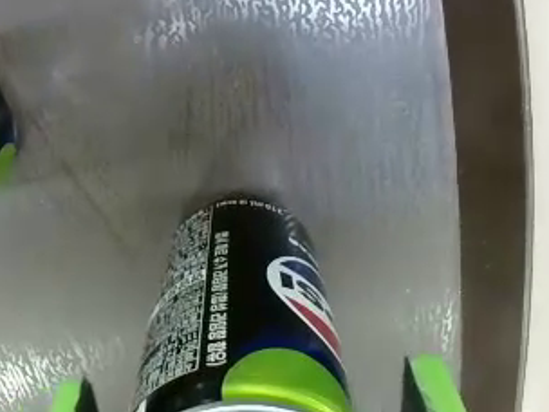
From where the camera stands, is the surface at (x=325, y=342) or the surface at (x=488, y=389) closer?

The surface at (x=325, y=342) is the nearer one.

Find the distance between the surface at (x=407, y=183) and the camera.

Depth: 228 mm.

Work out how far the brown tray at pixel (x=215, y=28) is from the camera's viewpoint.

About 204 mm.

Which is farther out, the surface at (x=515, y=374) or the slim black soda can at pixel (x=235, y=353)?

That's the surface at (x=515, y=374).

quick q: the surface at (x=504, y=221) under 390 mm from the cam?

yes

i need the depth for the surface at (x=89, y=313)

Roughly 239 mm from the viewpoint.

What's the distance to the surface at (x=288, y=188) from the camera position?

The depth is 226 mm.

